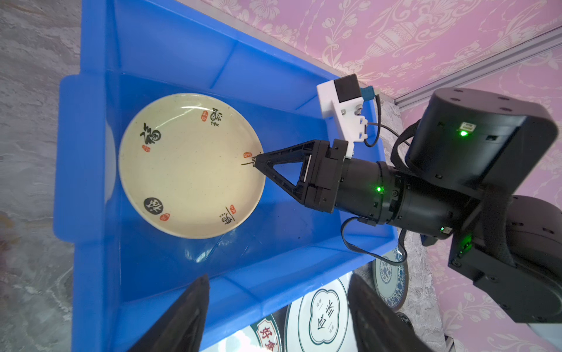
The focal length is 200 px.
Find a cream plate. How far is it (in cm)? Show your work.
Position in the image: (188, 164)
Edge pixels: (185, 93), (198, 239)
Size in pixels = √((198 − 185)² + (239 − 93)²) = 147 px
Actual size ≈ 15.0 cm
Depth = focal length × actual size / size in pixels = 200 × 15.0 / 147 = 20.4 cm
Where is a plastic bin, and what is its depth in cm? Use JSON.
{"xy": [88, 183], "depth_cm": 11.0}
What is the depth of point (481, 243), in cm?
14.6
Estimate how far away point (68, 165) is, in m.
0.11
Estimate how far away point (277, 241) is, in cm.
28.5
